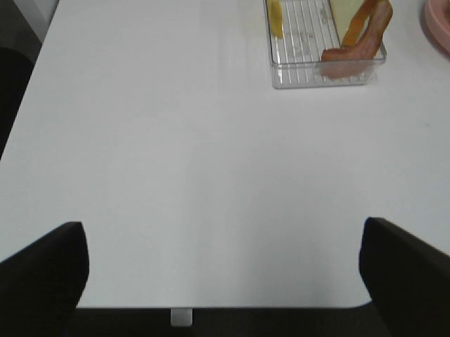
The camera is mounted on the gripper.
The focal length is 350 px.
The fingertips will meet the cheese slice located at (x=347, y=13) after a gripper-frame move of 16.8 cm right, 8.1 cm up and 39.0 cm forward.
